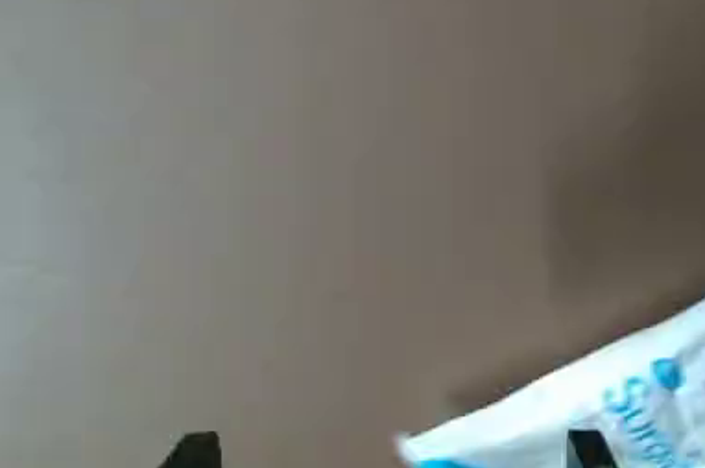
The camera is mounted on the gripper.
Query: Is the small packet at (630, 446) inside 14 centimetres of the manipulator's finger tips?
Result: yes
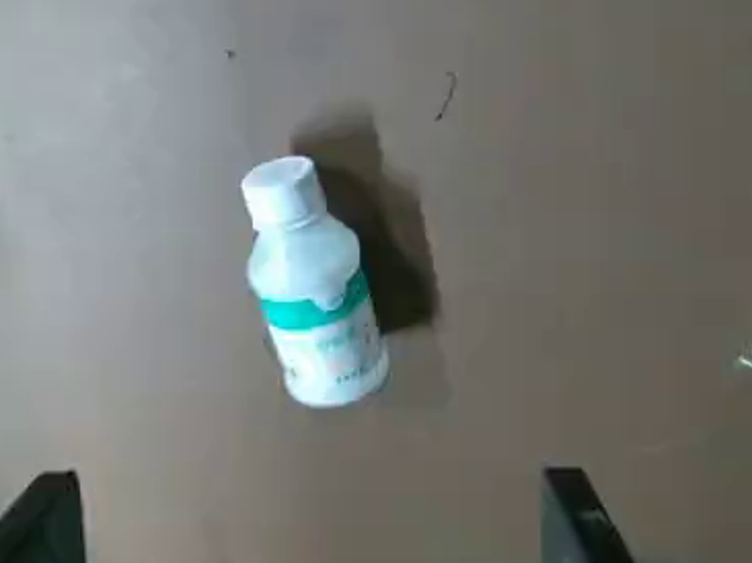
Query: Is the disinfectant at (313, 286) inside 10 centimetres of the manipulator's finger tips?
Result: no
